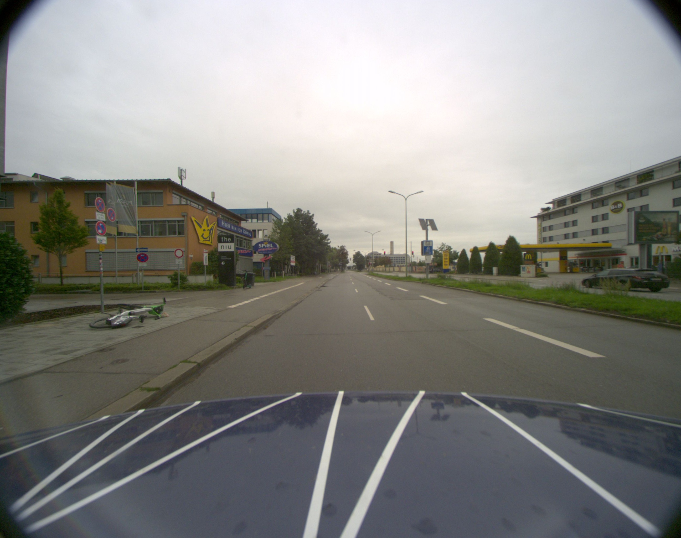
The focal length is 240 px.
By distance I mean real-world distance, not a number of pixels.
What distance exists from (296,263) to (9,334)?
34403 mm

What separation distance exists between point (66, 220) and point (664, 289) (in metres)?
36.6

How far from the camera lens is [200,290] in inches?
597

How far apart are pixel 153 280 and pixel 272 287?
35.2 feet

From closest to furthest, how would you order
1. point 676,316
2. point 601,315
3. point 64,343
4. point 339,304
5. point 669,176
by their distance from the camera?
point 64,343 < point 676,316 < point 601,315 < point 339,304 < point 669,176

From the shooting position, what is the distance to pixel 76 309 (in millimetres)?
9220

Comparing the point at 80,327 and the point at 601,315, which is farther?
the point at 601,315

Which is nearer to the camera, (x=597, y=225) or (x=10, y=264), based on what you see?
(x=10, y=264)

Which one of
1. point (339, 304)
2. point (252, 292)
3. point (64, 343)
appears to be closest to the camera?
point (64, 343)

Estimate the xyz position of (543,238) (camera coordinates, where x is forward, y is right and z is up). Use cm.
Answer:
(6217, 5253, 866)

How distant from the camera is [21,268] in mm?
5938

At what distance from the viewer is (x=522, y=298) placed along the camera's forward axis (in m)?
9.77

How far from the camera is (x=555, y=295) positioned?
9.65 metres

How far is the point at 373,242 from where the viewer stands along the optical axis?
58.3 metres

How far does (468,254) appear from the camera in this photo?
51.9 m

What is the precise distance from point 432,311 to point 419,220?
1700 cm

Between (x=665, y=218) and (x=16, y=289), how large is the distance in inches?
1545

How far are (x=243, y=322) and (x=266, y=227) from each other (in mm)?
49141

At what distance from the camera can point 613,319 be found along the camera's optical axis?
642cm

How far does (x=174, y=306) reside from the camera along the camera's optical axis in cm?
934

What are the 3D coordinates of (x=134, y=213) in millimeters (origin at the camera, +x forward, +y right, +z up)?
(15284, -13241, 3686)

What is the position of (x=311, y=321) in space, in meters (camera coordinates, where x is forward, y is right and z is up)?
(7.81, -1.00, -1.62)

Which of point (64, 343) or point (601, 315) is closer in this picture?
point (64, 343)
